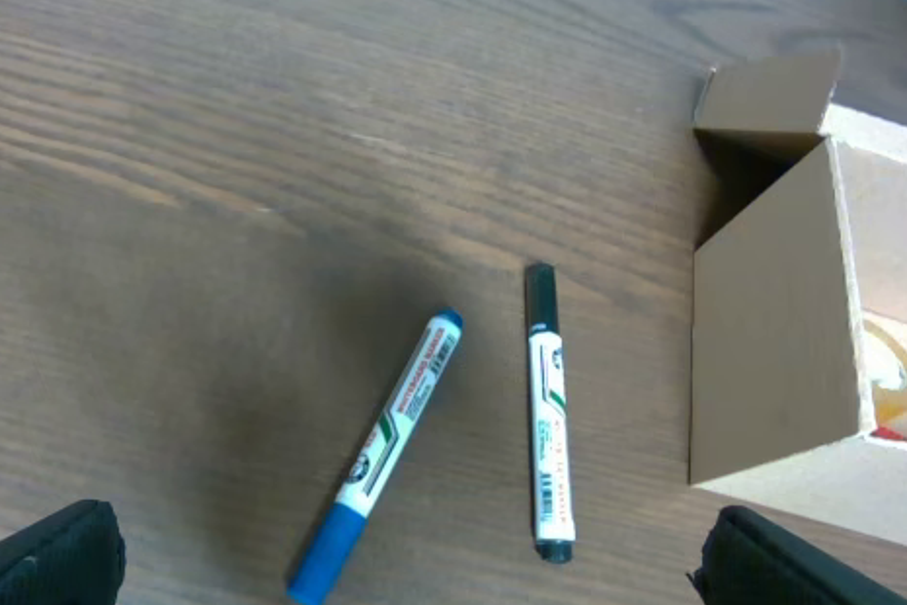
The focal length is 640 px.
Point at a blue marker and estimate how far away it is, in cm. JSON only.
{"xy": [340, 529], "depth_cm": 24.7}
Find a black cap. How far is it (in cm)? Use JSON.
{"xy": [541, 274], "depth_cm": 31.8}
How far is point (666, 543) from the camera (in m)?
0.28
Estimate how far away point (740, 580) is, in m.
0.09
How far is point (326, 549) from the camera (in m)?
0.24
